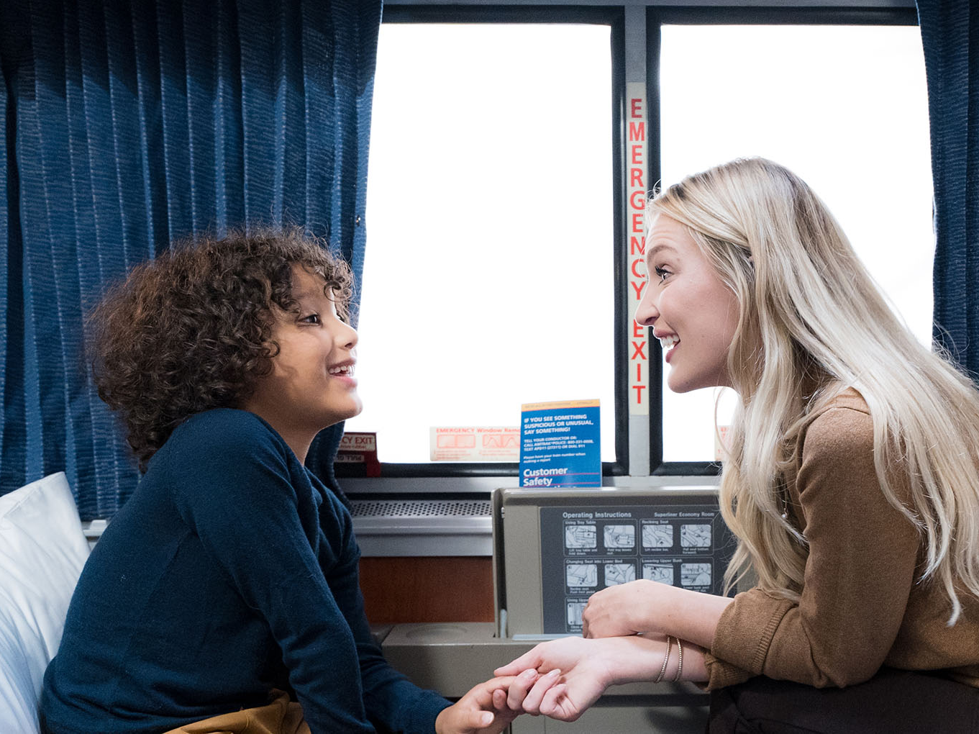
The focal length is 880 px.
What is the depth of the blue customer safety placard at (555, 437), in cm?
168.2
